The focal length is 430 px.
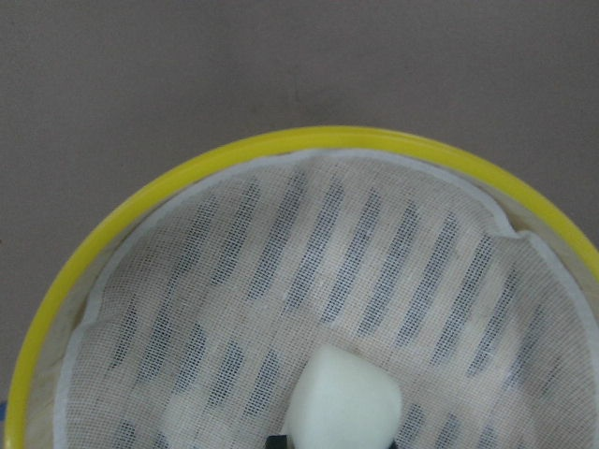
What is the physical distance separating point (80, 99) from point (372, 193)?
0.454 feet

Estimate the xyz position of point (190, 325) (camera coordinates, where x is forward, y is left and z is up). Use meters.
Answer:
(0.177, 0.044, -0.040)

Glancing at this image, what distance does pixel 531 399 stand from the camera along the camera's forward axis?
0.174m

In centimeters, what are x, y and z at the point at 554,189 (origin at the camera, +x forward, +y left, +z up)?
(19.7, -11.6, 1.7)

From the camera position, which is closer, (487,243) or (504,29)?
(487,243)

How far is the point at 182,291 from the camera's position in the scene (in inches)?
6.88

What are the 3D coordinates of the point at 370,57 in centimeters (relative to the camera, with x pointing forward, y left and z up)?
(19.3, -3.1, 7.5)

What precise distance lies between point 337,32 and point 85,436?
0.196m

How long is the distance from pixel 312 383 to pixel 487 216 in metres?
0.089

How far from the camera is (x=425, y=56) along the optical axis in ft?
0.632

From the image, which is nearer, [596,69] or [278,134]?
[278,134]

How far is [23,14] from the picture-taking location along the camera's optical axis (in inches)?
7.61

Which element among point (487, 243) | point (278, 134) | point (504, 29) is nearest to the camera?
point (278, 134)

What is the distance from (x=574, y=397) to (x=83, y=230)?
0.219 m

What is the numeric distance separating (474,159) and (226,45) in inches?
4.67

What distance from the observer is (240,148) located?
0.464 ft

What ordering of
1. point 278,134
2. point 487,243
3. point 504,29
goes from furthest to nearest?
point 504,29 > point 487,243 > point 278,134

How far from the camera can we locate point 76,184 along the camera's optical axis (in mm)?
200

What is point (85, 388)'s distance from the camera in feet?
0.549

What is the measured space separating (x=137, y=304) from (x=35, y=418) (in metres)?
0.050

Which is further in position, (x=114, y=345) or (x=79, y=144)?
(x=79, y=144)

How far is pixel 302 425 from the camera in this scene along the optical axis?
0.477ft

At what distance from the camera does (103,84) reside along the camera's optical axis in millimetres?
196
